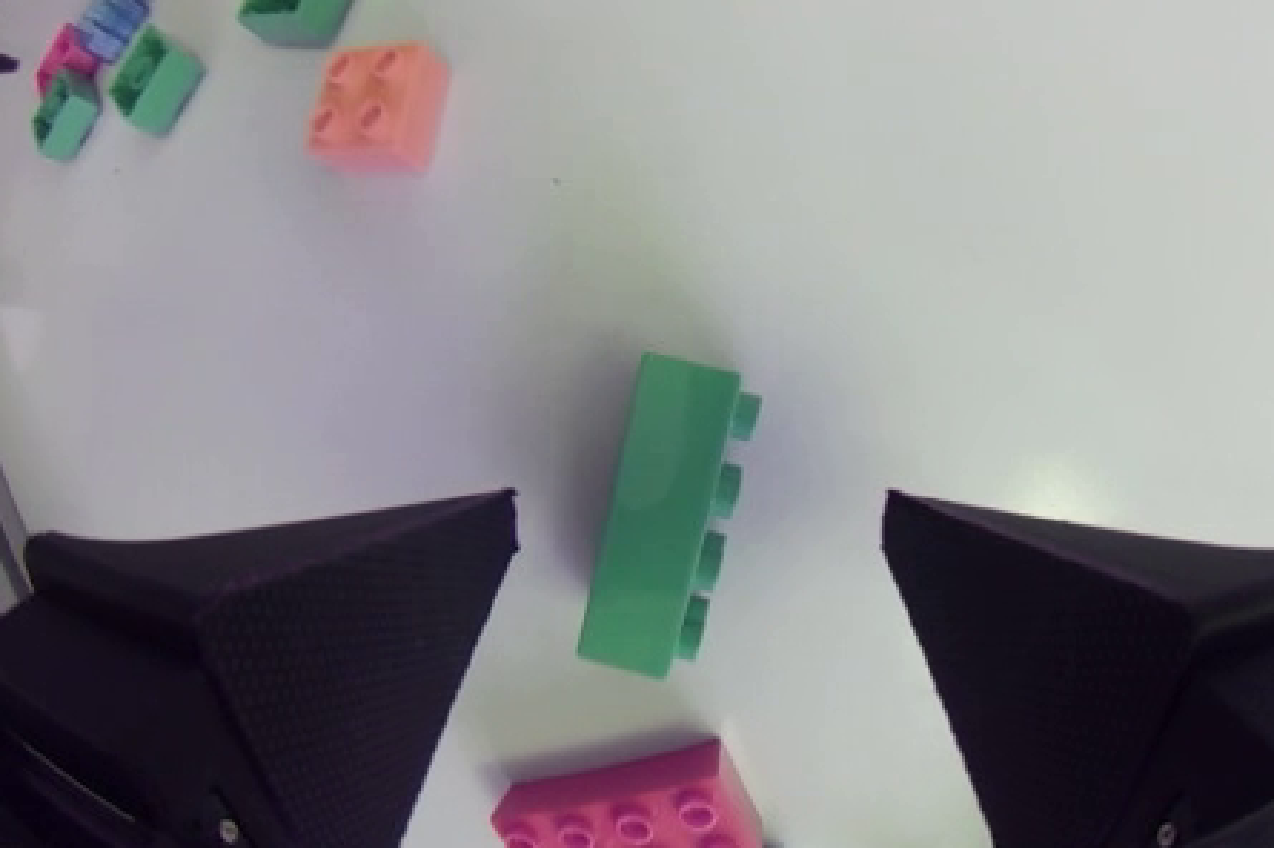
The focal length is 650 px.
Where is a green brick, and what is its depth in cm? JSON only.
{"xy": [691, 411], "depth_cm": 12.0}
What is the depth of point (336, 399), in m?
0.16
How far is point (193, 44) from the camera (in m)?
0.17
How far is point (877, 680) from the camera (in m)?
0.14
